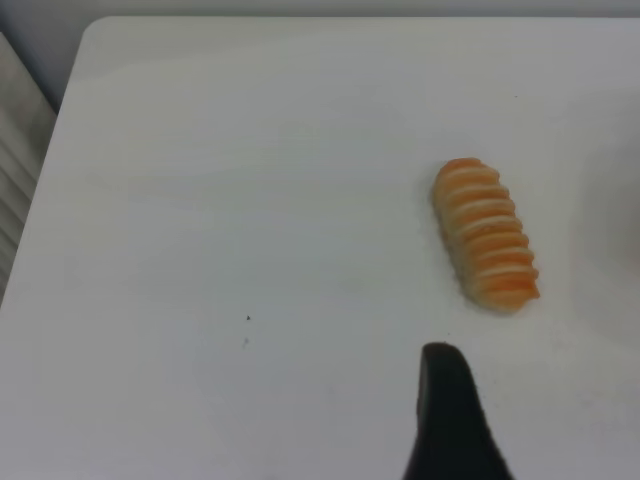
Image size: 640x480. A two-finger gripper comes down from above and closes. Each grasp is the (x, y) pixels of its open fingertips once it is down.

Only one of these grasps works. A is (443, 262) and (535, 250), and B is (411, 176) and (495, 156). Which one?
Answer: A

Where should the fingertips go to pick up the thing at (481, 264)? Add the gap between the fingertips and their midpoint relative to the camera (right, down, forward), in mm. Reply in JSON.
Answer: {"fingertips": [[437, 247], [526, 228]], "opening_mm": 81, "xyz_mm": [136, -8, 536]}

